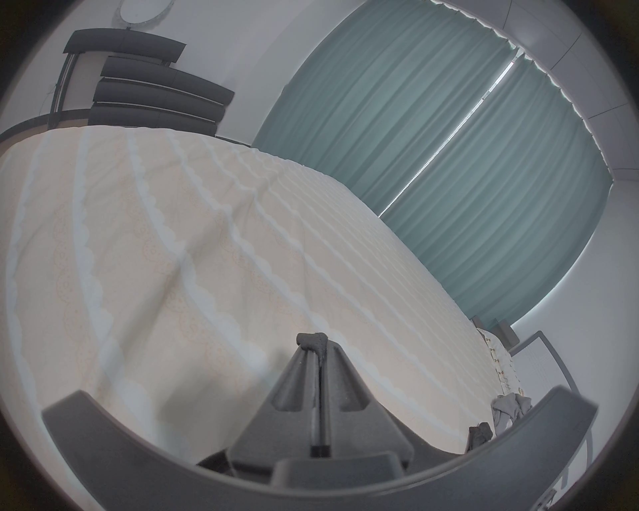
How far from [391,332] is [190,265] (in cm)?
27.4

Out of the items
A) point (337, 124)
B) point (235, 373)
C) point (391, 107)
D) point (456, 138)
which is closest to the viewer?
point (235, 373)

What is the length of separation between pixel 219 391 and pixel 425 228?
154.5 centimetres

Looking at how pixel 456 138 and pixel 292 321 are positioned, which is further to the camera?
pixel 456 138

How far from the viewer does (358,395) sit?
0.170 ft

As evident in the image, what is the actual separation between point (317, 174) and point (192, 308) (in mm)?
796

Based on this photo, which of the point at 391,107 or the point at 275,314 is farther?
the point at 391,107

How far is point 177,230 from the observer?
136 millimetres

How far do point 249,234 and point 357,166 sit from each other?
4.813 feet

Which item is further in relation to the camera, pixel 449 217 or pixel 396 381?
pixel 449 217

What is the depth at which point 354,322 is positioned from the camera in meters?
0.207

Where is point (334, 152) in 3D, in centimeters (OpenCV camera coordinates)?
(14.8, -94.6, 143.5)

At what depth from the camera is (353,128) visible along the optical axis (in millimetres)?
1297

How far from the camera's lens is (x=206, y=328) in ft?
0.337

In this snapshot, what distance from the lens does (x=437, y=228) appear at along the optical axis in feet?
4.026

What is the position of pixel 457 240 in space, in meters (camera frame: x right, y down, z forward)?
(1.134, -0.123, 1.173)

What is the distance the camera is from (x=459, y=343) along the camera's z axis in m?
0.449

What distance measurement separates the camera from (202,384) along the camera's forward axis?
77 mm

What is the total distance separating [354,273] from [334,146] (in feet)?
5.005

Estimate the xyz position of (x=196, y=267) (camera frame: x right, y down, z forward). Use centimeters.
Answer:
(-10.3, 1.0, 12.7)

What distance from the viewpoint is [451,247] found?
1.208 m

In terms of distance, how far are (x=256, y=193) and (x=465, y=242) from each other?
5.146ft

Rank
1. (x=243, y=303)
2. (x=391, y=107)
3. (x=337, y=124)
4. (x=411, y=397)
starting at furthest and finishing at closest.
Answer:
(x=337, y=124) > (x=391, y=107) > (x=411, y=397) > (x=243, y=303)
